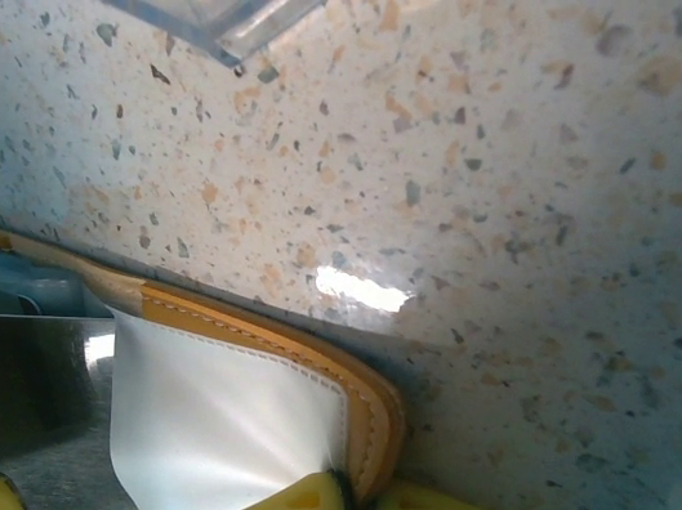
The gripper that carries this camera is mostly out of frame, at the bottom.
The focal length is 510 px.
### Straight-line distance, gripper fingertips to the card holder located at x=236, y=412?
Estimated at 1.1 inches.

